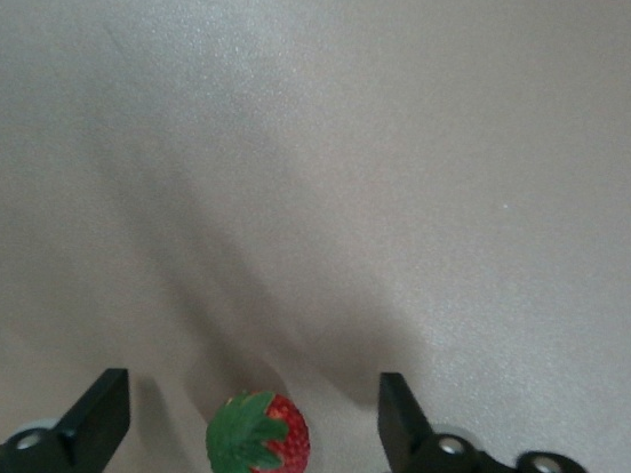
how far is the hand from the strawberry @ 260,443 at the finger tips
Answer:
About 0.032 meters straight-line.
